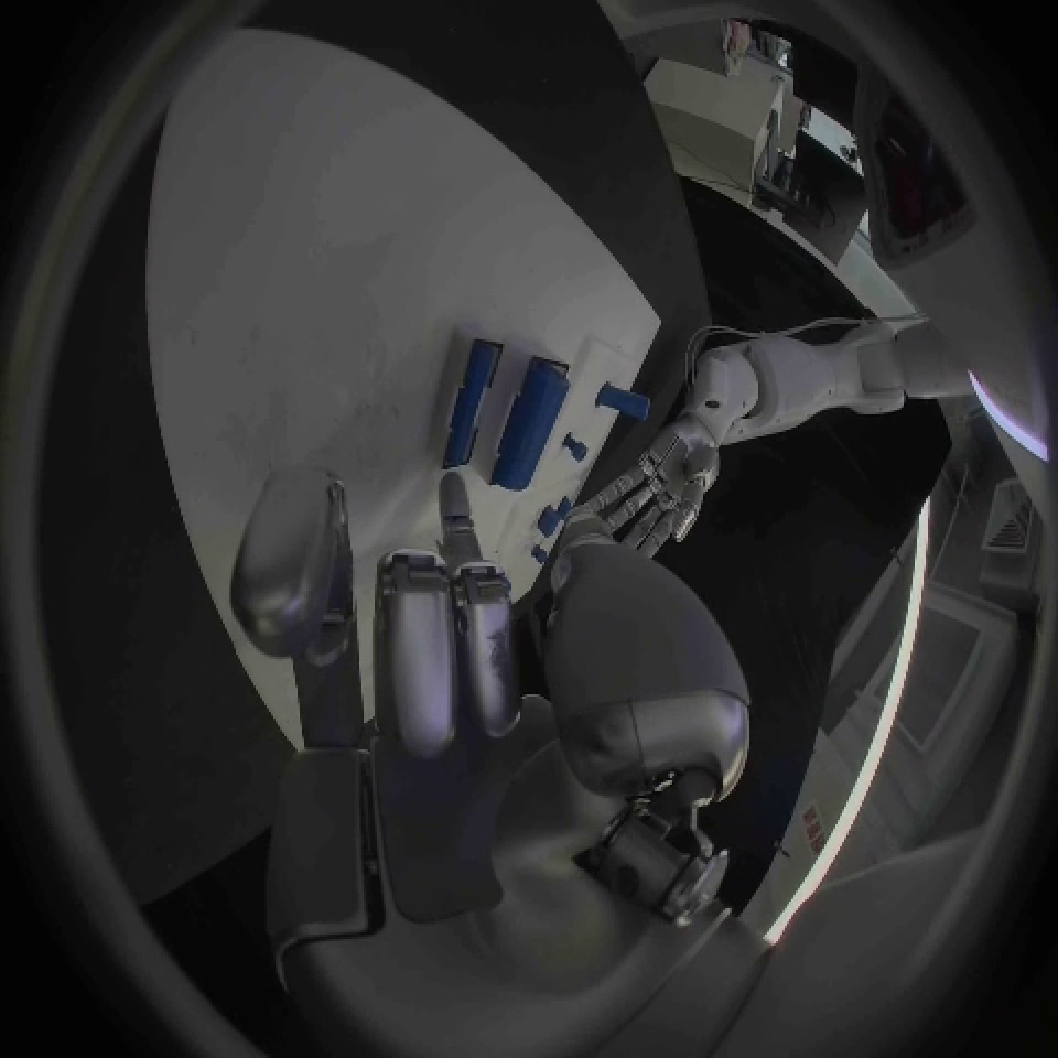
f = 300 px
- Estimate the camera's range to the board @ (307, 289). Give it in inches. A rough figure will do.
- 3 inches
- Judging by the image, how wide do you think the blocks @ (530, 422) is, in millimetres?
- 26 millimetres
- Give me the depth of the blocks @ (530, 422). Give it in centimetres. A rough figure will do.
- 18 centimetres
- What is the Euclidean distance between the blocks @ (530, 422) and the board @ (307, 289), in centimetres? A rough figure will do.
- 13 centimetres
